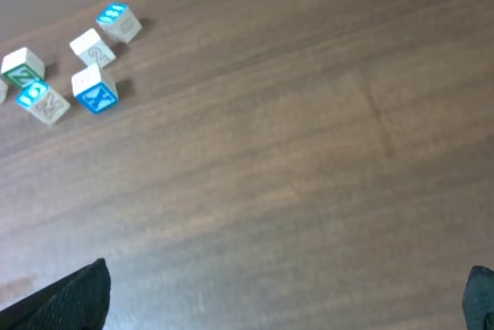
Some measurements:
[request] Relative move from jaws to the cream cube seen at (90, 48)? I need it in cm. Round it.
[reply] 21 cm to the left; 1 cm up; 33 cm forward
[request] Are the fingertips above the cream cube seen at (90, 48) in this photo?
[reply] no
